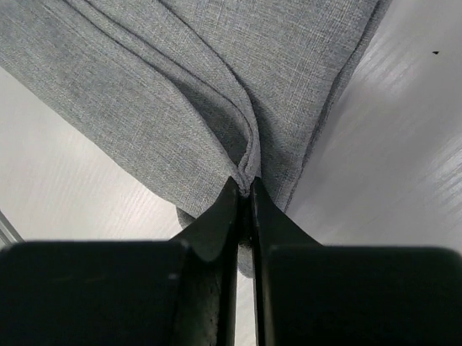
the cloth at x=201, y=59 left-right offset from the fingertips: Left: 21 mm
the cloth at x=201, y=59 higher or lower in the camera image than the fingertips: Higher
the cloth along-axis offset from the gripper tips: 53 mm
